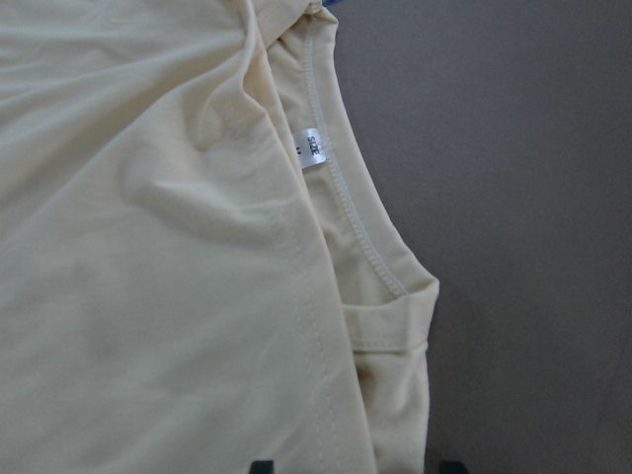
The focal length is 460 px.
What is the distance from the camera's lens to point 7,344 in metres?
0.18

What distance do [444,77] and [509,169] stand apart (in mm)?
58

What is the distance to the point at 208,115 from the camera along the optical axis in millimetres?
220

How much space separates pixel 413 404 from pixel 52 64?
243 millimetres

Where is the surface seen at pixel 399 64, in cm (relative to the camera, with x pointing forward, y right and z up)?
(22.8, 4.1, 8.5)

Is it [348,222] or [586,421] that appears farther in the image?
[348,222]

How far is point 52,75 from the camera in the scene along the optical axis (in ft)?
0.78

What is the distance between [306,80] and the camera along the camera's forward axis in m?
0.23

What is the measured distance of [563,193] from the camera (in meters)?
0.19

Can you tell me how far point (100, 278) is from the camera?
0.19 metres

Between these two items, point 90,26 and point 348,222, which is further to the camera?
point 90,26

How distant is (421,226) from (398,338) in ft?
0.16

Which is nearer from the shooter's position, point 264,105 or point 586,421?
point 586,421

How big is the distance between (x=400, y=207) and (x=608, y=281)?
83 millimetres

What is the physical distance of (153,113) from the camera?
0.717 feet

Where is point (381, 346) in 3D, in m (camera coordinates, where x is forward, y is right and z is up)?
(0.169, 0.024, -0.041)

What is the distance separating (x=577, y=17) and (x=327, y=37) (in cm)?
12.3

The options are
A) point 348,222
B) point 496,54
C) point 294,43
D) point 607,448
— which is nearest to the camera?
point 607,448

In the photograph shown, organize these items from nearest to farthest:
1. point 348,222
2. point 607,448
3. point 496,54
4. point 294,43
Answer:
point 607,448 → point 348,222 → point 496,54 → point 294,43

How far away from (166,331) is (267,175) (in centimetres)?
7.9

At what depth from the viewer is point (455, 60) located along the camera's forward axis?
223mm

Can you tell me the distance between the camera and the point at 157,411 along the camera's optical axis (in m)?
0.17

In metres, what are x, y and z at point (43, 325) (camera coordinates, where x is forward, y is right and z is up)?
(0.186, -0.112, -0.037)
